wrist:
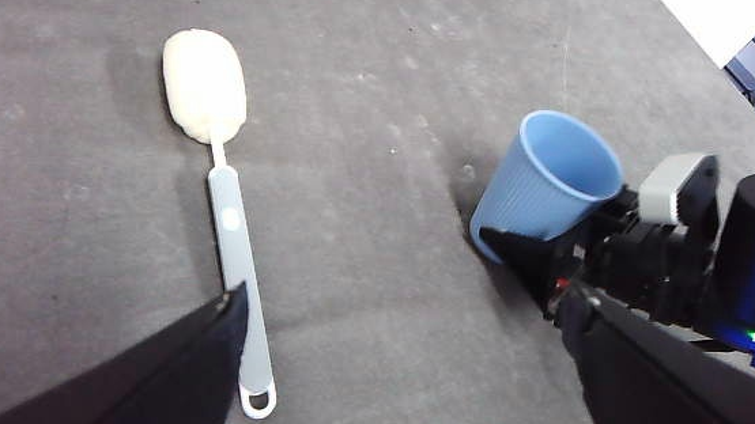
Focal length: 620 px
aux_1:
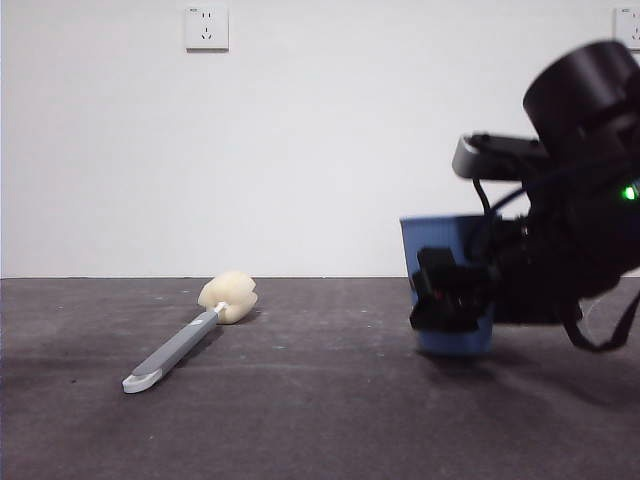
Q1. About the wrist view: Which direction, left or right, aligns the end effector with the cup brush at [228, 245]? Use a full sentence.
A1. Relative to my fingers, the cup brush at [228, 245] is on my left.

